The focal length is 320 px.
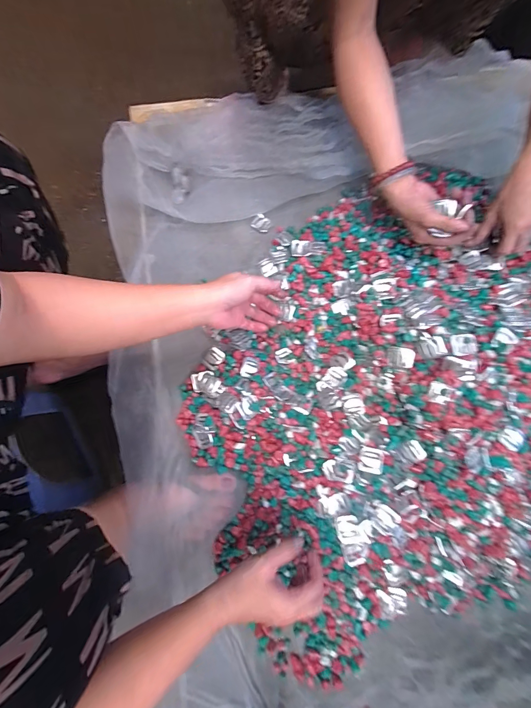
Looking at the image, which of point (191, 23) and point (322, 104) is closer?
point (322, 104)

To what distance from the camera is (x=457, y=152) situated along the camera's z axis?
57.2cm

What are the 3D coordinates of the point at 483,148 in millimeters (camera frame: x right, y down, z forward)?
(393, -371, 577)

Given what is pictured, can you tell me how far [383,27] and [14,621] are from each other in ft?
2.820

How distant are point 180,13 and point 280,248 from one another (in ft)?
3.661

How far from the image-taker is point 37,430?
726 millimetres

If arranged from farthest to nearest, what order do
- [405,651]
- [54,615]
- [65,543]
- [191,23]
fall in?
[191,23] > [405,651] > [65,543] > [54,615]

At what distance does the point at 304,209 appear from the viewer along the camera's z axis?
24.64 inches

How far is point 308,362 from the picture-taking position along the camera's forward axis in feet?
1.780

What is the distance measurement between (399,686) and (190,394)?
488 mm

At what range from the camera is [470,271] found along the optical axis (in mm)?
574

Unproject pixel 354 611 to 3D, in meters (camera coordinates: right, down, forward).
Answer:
(0.129, 0.371, 0.462)

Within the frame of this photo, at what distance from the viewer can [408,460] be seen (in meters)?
0.464

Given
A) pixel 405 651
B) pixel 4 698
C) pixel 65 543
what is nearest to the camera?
pixel 4 698

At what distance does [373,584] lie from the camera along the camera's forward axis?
47.0 cm

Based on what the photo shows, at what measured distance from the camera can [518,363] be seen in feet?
1.516

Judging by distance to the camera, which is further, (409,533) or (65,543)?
(409,533)

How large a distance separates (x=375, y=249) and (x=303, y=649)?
0.640m

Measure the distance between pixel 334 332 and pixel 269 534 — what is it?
333 millimetres

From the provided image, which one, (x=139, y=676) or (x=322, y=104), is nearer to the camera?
(x=139, y=676)

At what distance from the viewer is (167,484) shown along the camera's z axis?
18.12 inches

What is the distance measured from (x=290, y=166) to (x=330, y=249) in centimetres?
16.6

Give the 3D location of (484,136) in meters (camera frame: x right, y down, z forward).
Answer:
(0.383, -0.381, 0.560)
